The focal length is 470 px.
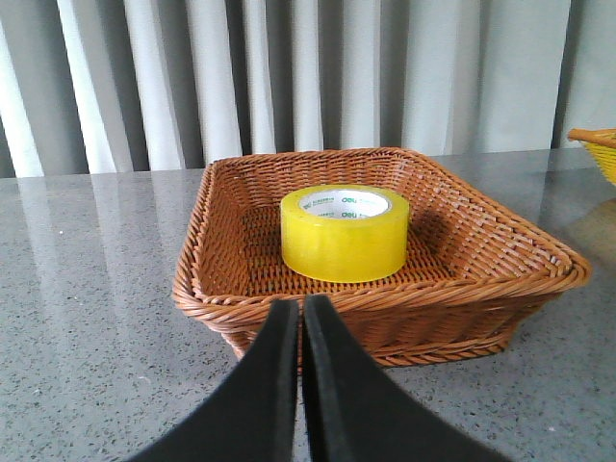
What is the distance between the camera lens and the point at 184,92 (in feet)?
2.457

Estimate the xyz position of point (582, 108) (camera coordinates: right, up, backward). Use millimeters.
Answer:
(445, 164, -771)

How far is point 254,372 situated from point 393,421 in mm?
25

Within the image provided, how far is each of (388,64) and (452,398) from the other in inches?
22.82

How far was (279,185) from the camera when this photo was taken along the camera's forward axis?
1.799 ft

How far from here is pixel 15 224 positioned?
55.2 cm

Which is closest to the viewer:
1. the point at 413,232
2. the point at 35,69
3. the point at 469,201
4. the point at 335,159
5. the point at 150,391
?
the point at 150,391

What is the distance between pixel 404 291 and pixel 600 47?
0.679 meters

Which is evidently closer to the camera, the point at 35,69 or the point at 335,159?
the point at 335,159

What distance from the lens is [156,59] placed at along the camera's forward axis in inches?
27.38

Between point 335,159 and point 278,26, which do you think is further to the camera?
point 278,26

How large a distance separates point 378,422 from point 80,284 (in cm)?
40.1

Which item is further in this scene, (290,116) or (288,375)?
(290,116)

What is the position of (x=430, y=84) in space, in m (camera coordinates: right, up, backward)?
(0.192, 0.196, -0.742)

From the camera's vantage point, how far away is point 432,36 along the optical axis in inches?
27.88

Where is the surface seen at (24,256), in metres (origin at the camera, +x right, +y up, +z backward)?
(-0.278, -0.046, -0.467)

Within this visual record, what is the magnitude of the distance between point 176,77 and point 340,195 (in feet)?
1.357

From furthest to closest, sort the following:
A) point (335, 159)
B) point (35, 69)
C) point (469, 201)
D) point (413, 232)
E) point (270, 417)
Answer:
1. point (35, 69)
2. point (335, 159)
3. point (413, 232)
4. point (469, 201)
5. point (270, 417)

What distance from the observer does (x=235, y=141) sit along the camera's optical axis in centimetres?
77.5

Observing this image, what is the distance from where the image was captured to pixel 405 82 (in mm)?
755

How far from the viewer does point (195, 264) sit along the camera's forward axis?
0.289m

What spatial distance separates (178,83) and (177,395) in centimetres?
56.3

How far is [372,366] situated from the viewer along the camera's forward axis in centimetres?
8.1
